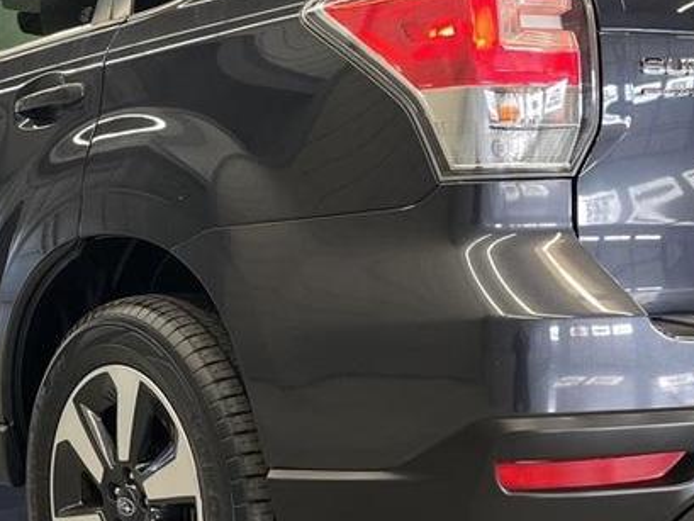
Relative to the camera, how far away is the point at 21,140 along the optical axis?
210cm

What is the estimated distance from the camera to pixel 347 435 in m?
1.54

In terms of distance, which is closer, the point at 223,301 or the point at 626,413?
the point at 626,413

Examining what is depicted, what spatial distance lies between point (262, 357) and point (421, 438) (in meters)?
0.28

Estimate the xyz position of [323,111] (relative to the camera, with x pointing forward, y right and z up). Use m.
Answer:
(1.55, -0.03, 0.21)

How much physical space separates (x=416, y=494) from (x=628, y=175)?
500 millimetres

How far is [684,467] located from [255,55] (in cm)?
82

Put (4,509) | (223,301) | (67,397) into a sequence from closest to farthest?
(223,301)
(67,397)
(4,509)

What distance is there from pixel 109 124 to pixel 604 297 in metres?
0.90

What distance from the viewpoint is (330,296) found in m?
1.53

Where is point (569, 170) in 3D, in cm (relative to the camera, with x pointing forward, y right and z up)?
(146, 29, 12)

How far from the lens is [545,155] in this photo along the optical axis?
4.76 ft

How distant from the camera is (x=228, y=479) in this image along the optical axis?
5.51 feet

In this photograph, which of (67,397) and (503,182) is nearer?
(503,182)

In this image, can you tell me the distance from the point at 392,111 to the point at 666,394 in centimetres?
49

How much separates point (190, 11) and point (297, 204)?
0.46m

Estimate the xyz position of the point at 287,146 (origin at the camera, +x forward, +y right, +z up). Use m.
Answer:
(1.59, -0.08, 0.16)

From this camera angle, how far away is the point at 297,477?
1588mm

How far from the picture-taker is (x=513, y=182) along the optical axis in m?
1.44

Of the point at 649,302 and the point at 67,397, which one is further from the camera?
the point at 67,397

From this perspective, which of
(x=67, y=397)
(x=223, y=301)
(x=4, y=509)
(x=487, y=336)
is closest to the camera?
(x=487, y=336)

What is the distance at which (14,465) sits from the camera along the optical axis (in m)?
2.18

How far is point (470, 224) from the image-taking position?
56.0 inches
